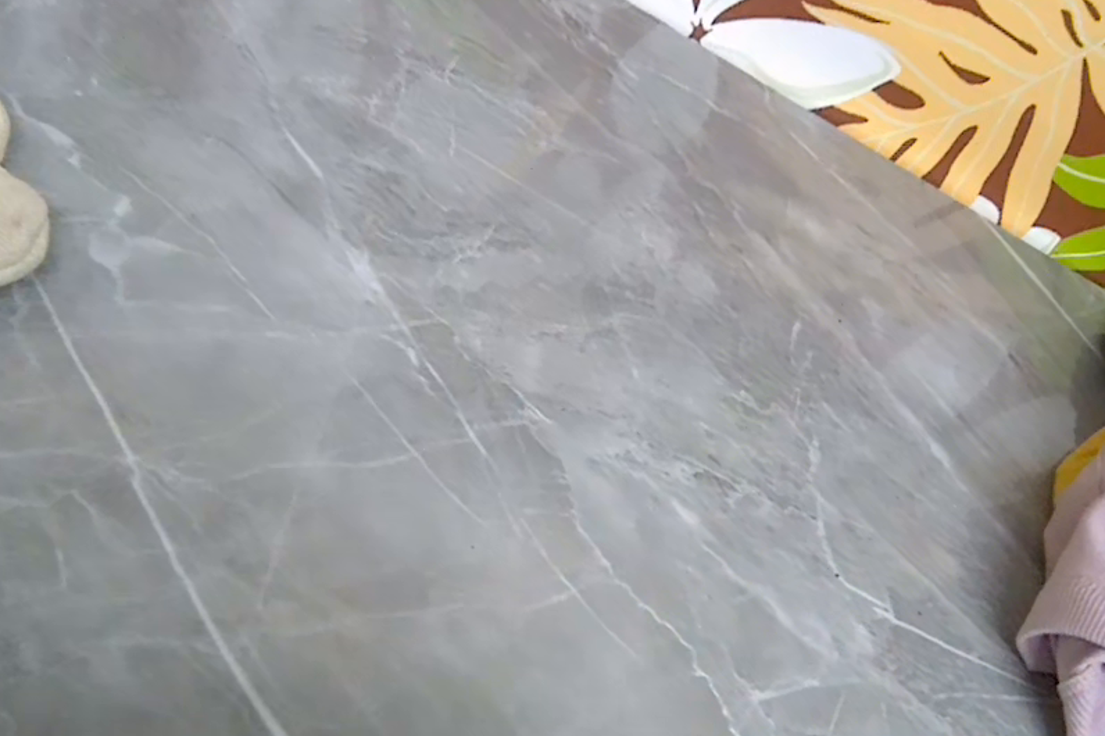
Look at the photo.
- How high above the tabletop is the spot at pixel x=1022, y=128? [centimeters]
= 3.7
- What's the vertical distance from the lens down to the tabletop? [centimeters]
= 21.5
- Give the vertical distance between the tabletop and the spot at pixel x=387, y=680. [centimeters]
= 0.0
